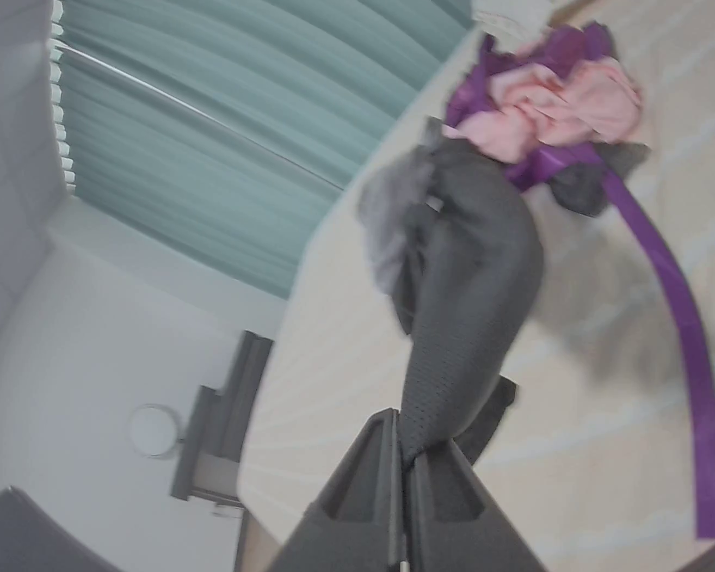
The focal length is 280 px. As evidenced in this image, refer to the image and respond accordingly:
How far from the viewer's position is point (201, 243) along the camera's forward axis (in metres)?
2.532

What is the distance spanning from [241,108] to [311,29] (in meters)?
0.625

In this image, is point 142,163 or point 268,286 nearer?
point 142,163

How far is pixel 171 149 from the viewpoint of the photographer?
1.719m

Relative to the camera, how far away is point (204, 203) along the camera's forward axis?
211.3cm

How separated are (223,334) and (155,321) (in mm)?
704

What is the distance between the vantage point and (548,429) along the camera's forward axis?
17.3 centimetres

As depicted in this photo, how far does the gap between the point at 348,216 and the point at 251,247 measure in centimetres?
167.8

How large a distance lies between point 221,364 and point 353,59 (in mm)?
2823

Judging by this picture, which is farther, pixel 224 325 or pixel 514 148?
pixel 224 325

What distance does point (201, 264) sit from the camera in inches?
108.89

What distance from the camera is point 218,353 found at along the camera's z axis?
9.036 feet

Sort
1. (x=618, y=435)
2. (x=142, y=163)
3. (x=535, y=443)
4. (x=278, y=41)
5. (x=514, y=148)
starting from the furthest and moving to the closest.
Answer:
(x=142, y=163) → (x=278, y=41) → (x=514, y=148) → (x=535, y=443) → (x=618, y=435)

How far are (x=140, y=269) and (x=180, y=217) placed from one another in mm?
722

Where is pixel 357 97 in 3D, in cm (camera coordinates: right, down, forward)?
(-2.5, -99.8, 132.1)

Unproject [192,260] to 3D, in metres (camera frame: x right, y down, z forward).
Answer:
(-1.707, -0.236, 2.730)

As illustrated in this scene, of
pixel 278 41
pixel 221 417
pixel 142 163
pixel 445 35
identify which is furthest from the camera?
pixel 221 417

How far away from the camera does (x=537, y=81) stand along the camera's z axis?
215 millimetres

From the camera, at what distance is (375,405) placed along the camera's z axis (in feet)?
1.328

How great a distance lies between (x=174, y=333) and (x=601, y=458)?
10.489ft

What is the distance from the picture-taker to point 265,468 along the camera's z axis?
2.595ft

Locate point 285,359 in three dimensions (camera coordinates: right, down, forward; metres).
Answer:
(-0.283, 0.285, 1.084)

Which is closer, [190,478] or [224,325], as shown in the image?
[190,478]
